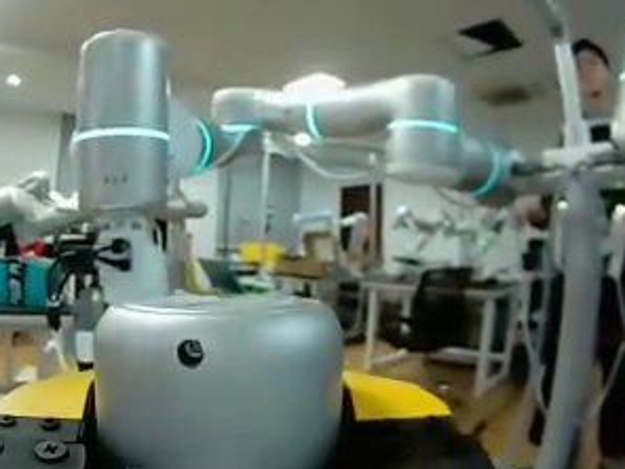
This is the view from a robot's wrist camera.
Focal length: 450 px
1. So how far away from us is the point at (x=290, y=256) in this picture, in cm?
Approximately 485.0 centimetres.
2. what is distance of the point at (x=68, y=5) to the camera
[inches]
99.1 inches.
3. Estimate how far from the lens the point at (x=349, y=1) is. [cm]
269.2 centimetres from the camera.
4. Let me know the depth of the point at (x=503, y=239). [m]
Roughly 3.378 metres.
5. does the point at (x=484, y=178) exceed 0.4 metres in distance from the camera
Yep.
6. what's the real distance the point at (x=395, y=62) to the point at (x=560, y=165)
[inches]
It comes to 122.3 inches.
